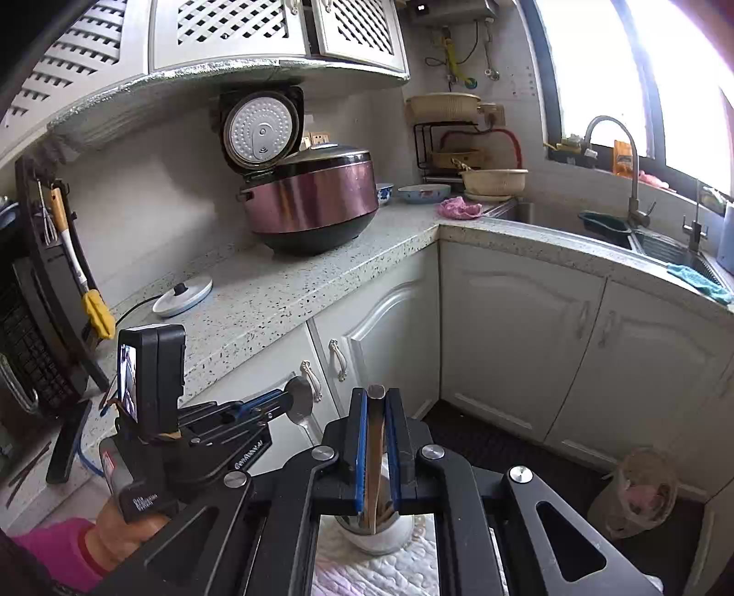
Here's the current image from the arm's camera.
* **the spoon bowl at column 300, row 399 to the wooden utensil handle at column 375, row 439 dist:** 16.2cm
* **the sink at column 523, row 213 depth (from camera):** 91.0cm
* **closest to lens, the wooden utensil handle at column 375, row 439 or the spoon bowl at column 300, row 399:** The wooden utensil handle
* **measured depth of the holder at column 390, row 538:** 27.6cm
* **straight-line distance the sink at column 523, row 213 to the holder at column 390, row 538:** 109.5cm
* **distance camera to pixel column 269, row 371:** 45.0cm
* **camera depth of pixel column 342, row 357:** 55.9cm
